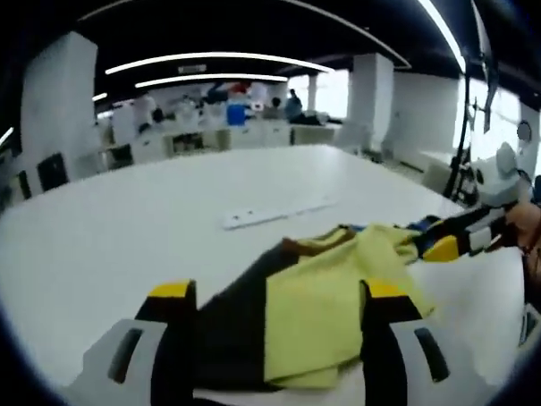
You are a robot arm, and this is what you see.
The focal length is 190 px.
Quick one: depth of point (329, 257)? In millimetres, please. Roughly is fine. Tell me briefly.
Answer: Looks like 241 millimeters.
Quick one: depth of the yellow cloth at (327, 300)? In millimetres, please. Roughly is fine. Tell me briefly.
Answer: Looks like 190 millimeters.
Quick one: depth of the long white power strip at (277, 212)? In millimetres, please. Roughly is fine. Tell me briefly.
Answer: Looks like 386 millimeters.
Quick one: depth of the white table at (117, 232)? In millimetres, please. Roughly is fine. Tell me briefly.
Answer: Looks like 290 millimeters.
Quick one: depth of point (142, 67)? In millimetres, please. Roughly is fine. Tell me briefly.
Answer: Looks like 3319 millimeters.
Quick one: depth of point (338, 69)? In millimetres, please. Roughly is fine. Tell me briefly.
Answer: Looks like 4186 millimeters.
